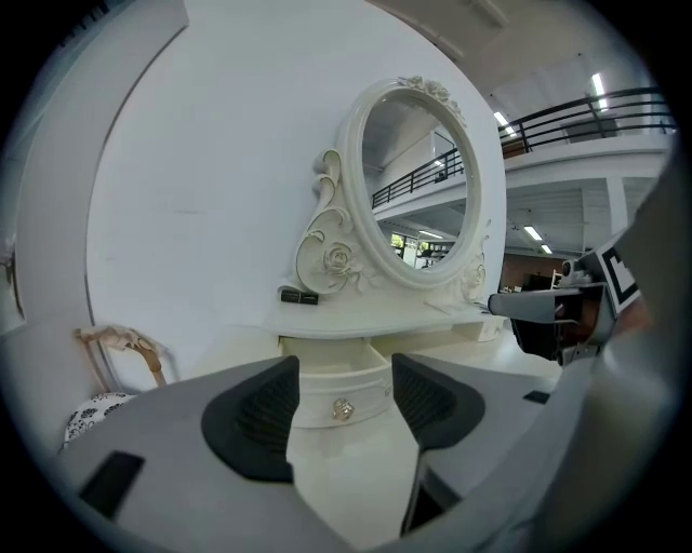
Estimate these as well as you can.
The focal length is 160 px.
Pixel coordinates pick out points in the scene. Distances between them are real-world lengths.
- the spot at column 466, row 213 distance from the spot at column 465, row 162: 20.0 cm.
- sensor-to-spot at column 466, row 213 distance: 48.5 cm.
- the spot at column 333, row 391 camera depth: 14.5 cm.
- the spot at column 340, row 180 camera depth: 31.2 cm.
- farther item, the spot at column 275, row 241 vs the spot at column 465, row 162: The spot at column 465, row 162.
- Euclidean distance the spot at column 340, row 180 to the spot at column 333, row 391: 35.6 cm.
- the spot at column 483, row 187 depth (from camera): 44.1 cm.
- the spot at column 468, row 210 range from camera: 47.9 cm.
